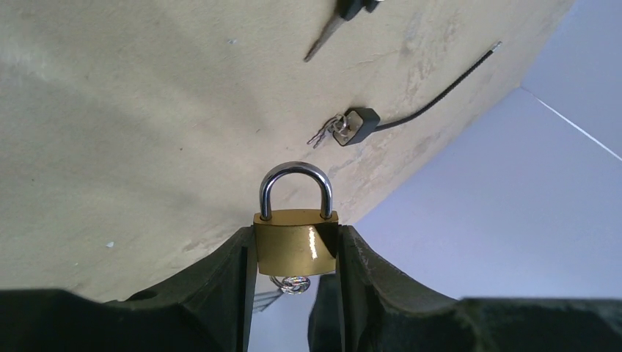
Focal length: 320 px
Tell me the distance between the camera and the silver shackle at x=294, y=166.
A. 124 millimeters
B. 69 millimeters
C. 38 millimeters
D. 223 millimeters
A
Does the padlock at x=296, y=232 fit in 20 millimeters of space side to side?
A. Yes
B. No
B
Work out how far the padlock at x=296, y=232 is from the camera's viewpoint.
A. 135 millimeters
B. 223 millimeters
A
